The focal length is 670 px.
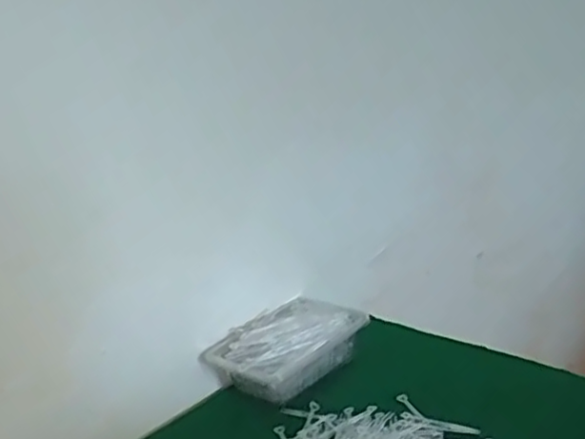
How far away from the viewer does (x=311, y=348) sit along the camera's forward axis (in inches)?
29.87

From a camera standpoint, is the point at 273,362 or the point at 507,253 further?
the point at 507,253

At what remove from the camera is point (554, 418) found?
659mm

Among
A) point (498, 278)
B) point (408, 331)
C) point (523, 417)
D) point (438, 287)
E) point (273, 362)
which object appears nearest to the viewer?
point (523, 417)

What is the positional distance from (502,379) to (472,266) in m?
0.481

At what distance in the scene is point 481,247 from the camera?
3.821 feet

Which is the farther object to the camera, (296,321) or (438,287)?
(438,287)

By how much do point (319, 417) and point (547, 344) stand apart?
91.2 cm

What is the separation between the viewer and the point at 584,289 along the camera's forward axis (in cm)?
149.0

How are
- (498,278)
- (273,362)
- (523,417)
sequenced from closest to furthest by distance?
(523,417) < (273,362) < (498,278)

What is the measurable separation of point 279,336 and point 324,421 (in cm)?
11.9

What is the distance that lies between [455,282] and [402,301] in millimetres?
102

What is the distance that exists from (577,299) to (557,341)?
0.358 ft

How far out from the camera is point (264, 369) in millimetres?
731

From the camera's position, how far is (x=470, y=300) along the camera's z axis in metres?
1.218

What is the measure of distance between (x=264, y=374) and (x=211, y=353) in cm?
9.7

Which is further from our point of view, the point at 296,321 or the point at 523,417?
the point at 296,321

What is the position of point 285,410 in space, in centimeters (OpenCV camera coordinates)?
(-0.8, 21.9, 75.6)

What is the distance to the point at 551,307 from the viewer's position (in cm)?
141.7

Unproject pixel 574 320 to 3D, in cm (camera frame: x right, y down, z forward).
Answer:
(67.9, 24.4, 155.8)

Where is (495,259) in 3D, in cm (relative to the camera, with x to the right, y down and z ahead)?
(39.1, 7.8, 126.3)

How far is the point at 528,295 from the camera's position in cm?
138.5

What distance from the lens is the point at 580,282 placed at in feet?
4.761
